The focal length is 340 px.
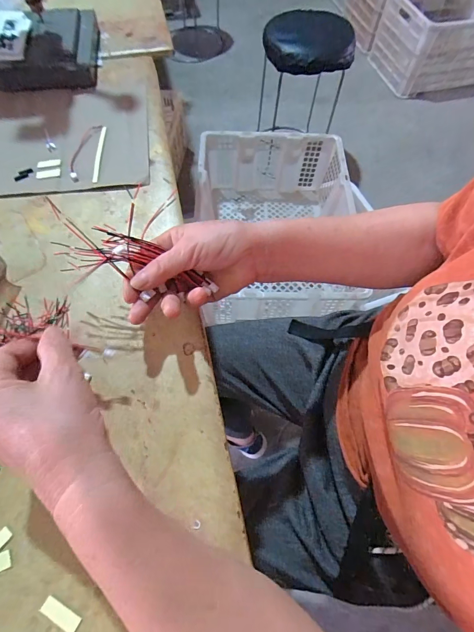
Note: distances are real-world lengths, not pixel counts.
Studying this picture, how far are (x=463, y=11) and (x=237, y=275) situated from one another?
8.400ft

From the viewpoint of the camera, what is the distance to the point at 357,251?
32.0 cm

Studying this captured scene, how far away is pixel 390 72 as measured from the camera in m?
1.763

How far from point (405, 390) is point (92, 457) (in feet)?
0.754

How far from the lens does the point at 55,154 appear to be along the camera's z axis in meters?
0.431

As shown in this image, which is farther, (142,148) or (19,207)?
(142,148)

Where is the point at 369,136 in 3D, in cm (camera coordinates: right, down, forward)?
(61.2, -82.6, 156.1)

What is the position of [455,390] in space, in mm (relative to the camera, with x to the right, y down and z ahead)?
(145, 49, 225)

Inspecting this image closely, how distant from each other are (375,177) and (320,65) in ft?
1.768

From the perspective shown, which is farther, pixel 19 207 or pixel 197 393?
pixel 19 207

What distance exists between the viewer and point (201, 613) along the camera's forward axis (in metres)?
0.174

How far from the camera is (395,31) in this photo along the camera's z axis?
1638mm

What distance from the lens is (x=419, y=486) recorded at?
0.236 metres

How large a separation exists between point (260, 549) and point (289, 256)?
371mm

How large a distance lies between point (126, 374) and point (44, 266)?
6.17 inches

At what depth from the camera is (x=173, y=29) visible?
2.207 metres

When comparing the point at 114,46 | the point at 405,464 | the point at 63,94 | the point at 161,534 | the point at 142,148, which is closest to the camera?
the point at 161,534

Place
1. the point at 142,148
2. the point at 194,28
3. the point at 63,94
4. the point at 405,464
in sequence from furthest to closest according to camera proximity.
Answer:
1. the point at 194,28
2. the point at 63,94
3. the point at 142,148
4. the point at 405,464

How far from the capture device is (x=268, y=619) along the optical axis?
19.5 cm

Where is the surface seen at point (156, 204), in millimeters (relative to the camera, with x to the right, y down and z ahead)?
(-94, -130, 394)

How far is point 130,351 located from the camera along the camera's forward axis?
0.317m

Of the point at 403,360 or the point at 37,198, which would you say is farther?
the point at 37,198

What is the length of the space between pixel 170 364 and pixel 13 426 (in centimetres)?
13.9
